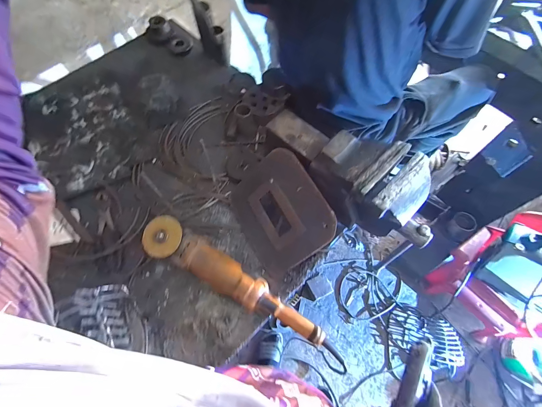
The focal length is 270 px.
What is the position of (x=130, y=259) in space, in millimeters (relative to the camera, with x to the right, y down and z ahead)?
(-300, 119, 589)

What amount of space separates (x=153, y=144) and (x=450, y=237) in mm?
1255

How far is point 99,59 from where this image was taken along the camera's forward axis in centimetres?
85.9

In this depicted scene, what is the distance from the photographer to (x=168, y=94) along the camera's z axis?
0.677 meters

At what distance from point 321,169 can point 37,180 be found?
14.99 inches

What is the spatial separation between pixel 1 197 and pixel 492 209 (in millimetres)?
1347

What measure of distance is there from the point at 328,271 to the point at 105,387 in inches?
51.45

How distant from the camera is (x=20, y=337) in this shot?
0.166 meters

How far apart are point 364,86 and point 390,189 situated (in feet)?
0.768

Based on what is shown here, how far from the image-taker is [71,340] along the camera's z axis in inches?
7.17

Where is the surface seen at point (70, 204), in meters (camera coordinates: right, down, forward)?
(-0.450, 0.001, 0.625)

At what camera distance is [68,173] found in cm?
64.7

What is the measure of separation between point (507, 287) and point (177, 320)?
1.236 meters

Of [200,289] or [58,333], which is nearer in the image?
[58,333]

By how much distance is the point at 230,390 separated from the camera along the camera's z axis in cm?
20.3

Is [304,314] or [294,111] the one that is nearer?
[294,111]

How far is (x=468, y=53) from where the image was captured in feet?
1.452

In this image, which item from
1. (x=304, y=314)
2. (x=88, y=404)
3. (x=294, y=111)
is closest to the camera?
(x=88, y=404)

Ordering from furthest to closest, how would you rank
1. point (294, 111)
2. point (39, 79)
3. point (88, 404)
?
point (39, 79) > point (294, 111) > point (88, 404)

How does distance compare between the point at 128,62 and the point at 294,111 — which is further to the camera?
the point at 128,62

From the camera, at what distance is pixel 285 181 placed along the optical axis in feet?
1.791

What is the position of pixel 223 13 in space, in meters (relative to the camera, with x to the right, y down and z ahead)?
(-0.186, -0.753, 1.085)

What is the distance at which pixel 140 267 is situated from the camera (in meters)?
0.582
